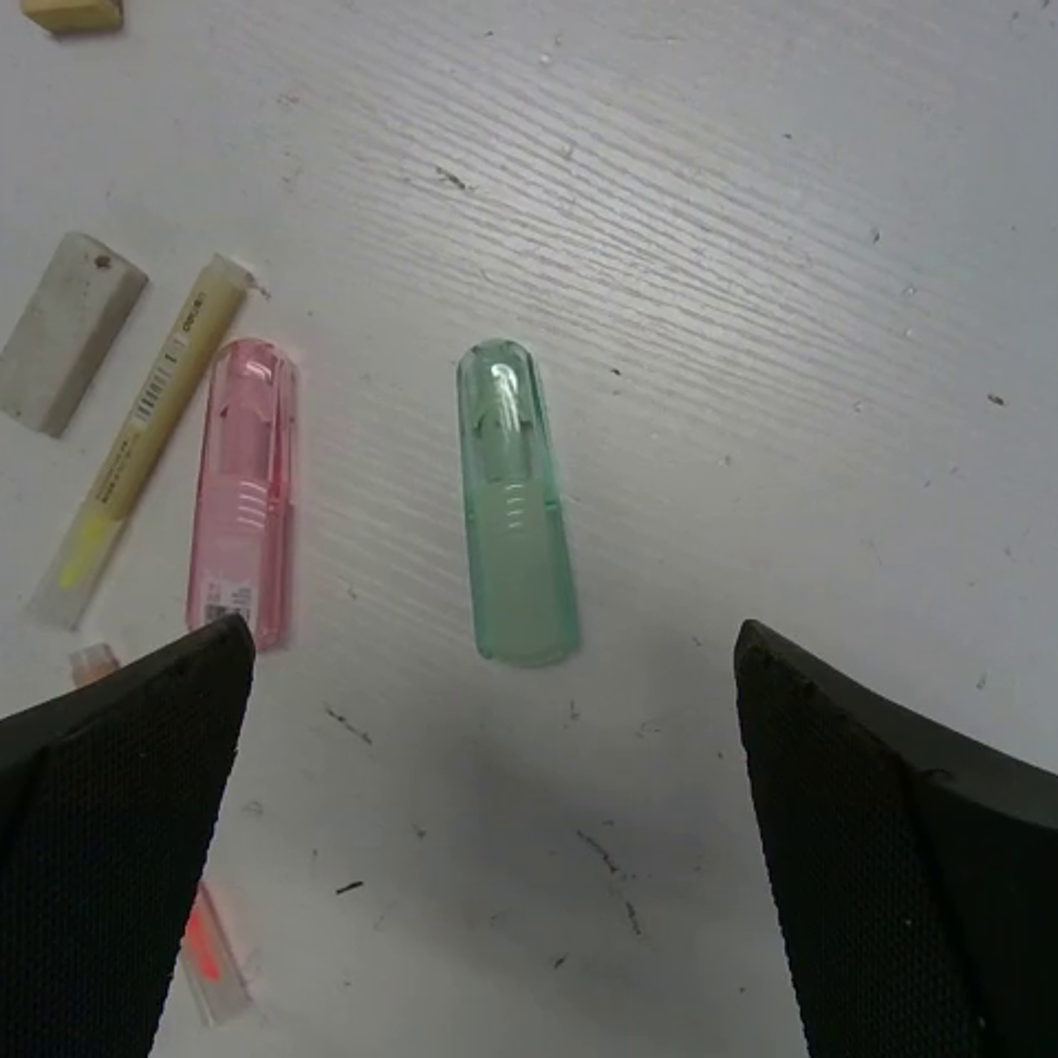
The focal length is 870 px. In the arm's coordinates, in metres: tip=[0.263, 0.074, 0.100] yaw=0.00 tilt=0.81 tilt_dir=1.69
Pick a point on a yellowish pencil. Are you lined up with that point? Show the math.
Yellowish pencil: at (142, 437)
Where the gripper would land, going straight down: (540, 582)
Offset right in the picture ≈ -0.112 m
Offset up in the picture ≈ 0.038 m
Picture right, in the arm's axes = (cos(yaw), sin(yaw)) = (cos(0.00), sin(0.00)) = (1.000, 0.000)
Picture up, in the arm's axes = (-sin(yaw), cos(yaw)) = (0.000, 1.000)
Move = offset right × picture right + offset up × picture up = -0.112 × (1.000, 0.000) + 0.038 × (0.000, 1.000) = (-0.112, 0.038) m
New position = tip + move = (0.263, 0.074) + (-0.112, 0.038) = (0.151, 0.112) m
Length of the move = √((-0.112)² + 0.038²) = 0.118 m
Lined up (within 0.02 m)? 0.118 ≥ 0.02, so no
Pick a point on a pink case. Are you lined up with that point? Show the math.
Pink case: at (245, 490)
Where the gripper would land, going straight down: (540, 582)
Offset right in the picture ≈ -0.081 m
Offset up in the picture ≈ 0.023 m
Picture right, in the arm's axes = (cos(yaw), sin(yaw)) = (cos(0.00), sin(0.00)) = (1.000, 0.000)
Picture up, in the arm's axes = (-sin(yaw), cos(yaw)) = (0.000, 1.000)
Move = offset right × picture right + offset up × picture up = -0.081 × (1.000, 0.000) + 0.023 × (0.000, 1.000) = (-0.081, 0.023) m
New position = tip + move = (0.263, 0.074) + (-0.081, 0.023) = (0.182, 0.097) m
Length of the move = √((-0.081)² + 0.023²) = 0.084 m
Lined up (within 0.02 m)? 0.084 ≥ 0.02, so no
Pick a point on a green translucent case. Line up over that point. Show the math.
Green translucent case: at (516, 508)
Where the gripper would land, going straight down: (540, 582)
Offset right in the picture ≈ -0.007 m
Offset up in the picture ≈ 0.019 m
Picture right, in the arm's axes = (cos(yaw), sin(yaw)) = (cos(0.00), sin(0.00)) = (1.000, 0.000)
Picture up, in the arm's axes = (-sin(yaw), cos(yaw)) = (0.000, 1.000)
Move = offset right × picture right + offset up × picture up = -0.007 × (1.000, 0.000) + 0.019 × (0.000, 1.000) = (-0.007, 0.019) m
New position = tip + move = (0.263, 0.074) + (-0.007, 0.019) = (0.256, 0.093) m
Length of the move = √((-0.007)² + 0.019²) = 0.02025 m
Lined up to begin with (within 0.02 m)? 0.02025 ≥ 0.02, so no
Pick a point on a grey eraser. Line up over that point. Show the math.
Grey eraser: at (62, 331)
Where the gripper would land, going straight down: (540, 582)
Offset right in the picture ≈ -0.134 m
Offset up in the picture ≈ 0.067 m
Picture right, in the arm's axes = (cos(yaw), sin(yaw)) = (cos(0.00), sin(0.00)) = (1.000, 0.000)
Picture up, in the arm's axes = (-sin(yaw), cos(yaw)) = (0.000, 1.000)
Move = offset right × picture right + offset up × picture up = -0.134 × (1.000, 0.000) + 0.067 × (0.000, 1.000) = (-0.134, 0.067) m
New position = tip + move = (0.263, 0.074) + (-0.134, 0.067) = (0.129, 0.141) m
Length of the move = √((-0.134)² + 0.067²) = 0.150 m
Lined up to begin with (within 0.02 m)? 0.150 ≥ 0.02, so no
